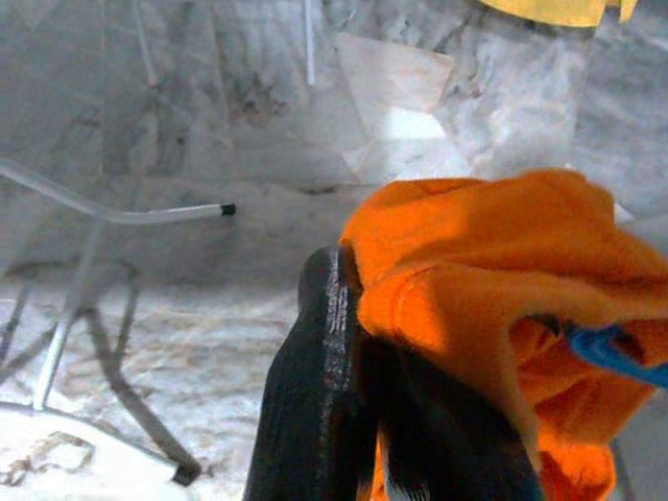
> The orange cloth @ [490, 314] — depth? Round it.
6 cm
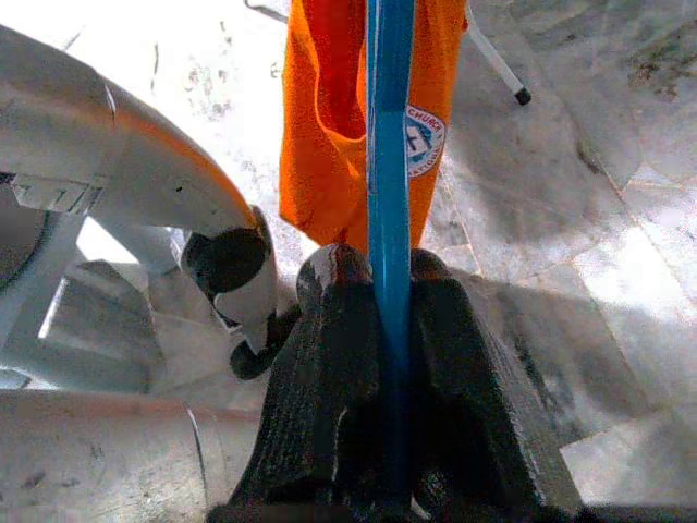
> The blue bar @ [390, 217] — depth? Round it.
8 cm
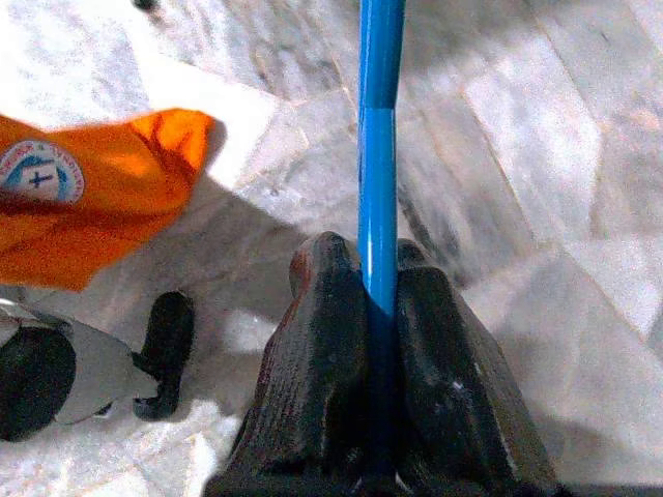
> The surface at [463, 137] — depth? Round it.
67 cm
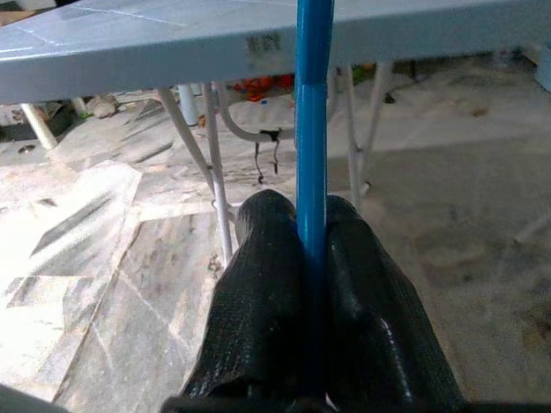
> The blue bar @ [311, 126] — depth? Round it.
8 cm
